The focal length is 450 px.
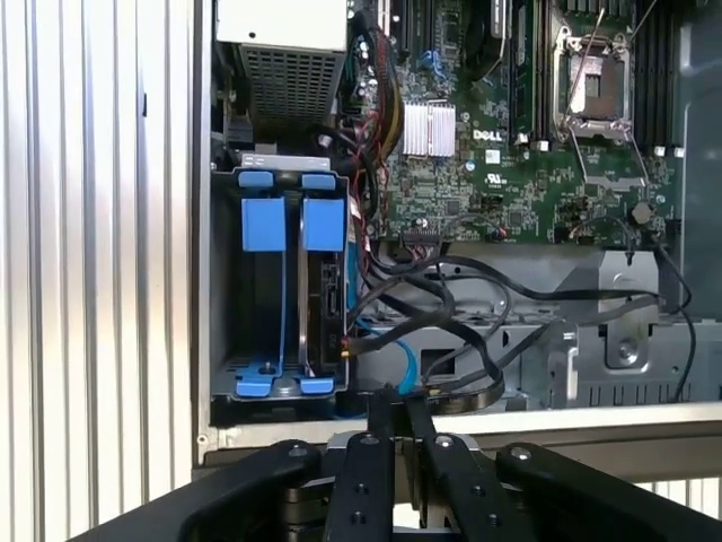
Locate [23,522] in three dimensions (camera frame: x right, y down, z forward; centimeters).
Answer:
(-25.8, 18.7, 33.8)

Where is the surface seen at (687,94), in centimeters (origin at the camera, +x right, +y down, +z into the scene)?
(30.4, -17.0, 41.0)

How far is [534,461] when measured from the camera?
0.11 meters

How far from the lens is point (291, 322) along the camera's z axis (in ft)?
0.87

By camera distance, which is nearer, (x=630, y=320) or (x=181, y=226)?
(x=630, y=320)

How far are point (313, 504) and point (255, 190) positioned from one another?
15.9 cm

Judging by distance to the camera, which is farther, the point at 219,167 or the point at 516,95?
the point at 516,95

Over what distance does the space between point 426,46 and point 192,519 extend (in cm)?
38.7

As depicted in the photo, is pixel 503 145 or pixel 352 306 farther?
pixel 503 145

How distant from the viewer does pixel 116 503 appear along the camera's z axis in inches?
13.76

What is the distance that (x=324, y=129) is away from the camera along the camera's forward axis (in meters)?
0.29

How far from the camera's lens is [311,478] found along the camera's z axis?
108 millimetres

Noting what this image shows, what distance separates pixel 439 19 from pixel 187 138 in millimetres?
233

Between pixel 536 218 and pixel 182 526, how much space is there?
38.2 cm

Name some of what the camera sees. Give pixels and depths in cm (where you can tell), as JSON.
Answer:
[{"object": "blue cable", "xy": [408, 367]}, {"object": "disk", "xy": [329, 304], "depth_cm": 23.5}]

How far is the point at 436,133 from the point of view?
37.2 cm

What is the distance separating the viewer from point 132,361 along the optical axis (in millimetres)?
352

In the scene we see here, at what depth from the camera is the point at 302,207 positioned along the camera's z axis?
0.746 ft
